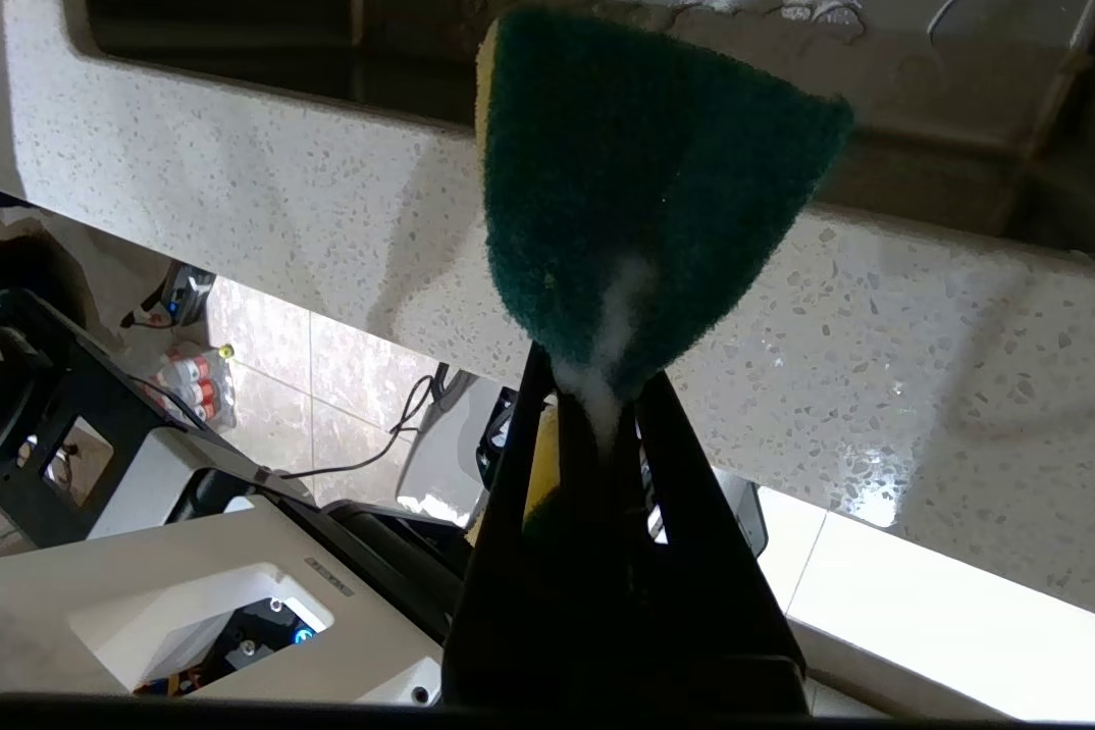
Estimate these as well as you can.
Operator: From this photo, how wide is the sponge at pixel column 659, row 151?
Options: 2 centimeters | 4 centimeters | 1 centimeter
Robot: 4 centimeters
